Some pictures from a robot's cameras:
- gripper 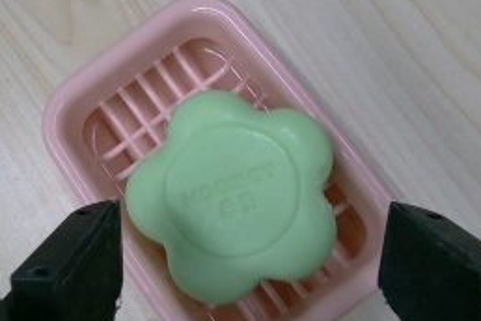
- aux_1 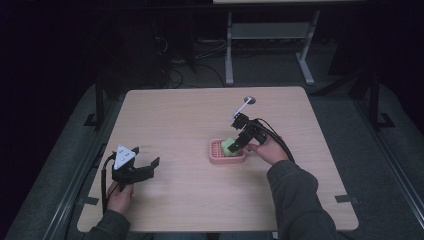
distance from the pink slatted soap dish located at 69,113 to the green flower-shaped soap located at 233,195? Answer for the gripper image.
2.8 inches
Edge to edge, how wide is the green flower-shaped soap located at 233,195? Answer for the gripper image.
2.5 inches
